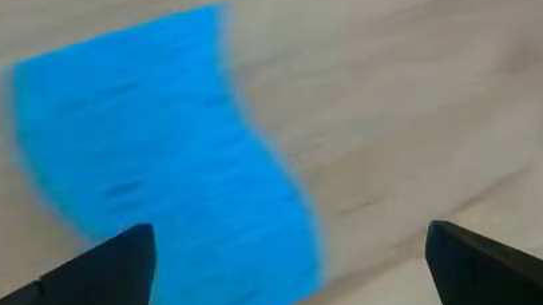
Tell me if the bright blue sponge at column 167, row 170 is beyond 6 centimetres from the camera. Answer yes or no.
Yes
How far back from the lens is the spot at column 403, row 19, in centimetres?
19.2
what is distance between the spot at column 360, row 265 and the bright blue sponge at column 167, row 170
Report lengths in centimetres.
9.8
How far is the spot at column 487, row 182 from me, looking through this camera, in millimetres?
222
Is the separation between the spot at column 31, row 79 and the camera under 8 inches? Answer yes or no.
Yes
